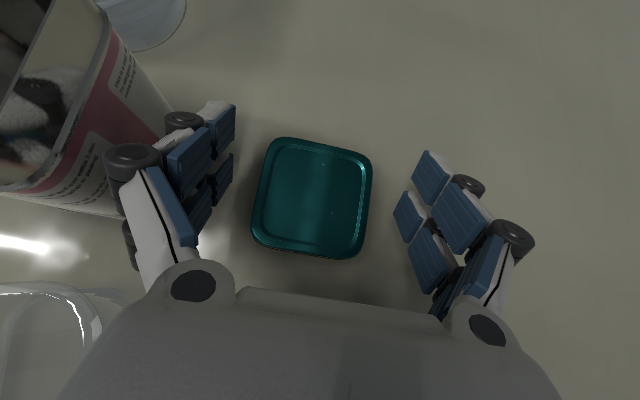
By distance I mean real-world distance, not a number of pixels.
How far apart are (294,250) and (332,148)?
74mm

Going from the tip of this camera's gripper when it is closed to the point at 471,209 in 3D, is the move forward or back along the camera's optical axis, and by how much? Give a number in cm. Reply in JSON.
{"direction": "back", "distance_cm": 4.5}

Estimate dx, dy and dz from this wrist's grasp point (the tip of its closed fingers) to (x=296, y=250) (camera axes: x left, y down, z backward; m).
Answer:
(0.017, 0.047, -0.018)

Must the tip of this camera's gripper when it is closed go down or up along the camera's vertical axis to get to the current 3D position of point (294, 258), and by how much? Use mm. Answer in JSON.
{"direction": "down", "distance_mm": 56}

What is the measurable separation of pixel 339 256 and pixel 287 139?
8.6 cm

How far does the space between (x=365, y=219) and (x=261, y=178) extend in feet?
0.243

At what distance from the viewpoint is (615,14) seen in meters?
0.287

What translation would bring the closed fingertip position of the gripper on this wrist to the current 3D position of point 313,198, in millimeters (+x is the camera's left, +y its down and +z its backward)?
(7, 14, -26)

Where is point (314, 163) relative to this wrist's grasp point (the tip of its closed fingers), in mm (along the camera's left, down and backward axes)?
(6, -10, -32)

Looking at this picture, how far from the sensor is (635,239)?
0.231 m

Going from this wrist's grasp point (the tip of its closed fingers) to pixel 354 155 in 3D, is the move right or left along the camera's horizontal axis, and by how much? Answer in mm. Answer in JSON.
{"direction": "right", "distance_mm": 22}

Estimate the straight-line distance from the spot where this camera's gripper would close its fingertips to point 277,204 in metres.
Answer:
0.041

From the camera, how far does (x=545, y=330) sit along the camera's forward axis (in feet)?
0.658

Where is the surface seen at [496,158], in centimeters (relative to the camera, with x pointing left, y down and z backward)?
(-15.1, -3.6, -22.5)

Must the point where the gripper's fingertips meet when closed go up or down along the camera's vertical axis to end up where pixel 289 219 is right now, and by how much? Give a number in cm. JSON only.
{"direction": "down", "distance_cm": 2.8}

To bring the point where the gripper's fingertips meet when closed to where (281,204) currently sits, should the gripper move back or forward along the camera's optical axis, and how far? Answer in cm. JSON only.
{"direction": "forward", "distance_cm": 2.2}

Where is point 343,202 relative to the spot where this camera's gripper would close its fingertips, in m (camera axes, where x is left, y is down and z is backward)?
(-0.014, 0.017, -0.029)

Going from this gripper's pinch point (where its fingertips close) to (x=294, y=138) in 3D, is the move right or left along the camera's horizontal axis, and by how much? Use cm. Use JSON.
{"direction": "left", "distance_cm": 2.0}

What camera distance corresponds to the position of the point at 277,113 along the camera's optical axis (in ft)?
0.660

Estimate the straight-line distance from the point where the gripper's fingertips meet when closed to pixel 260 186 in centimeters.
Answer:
4.7
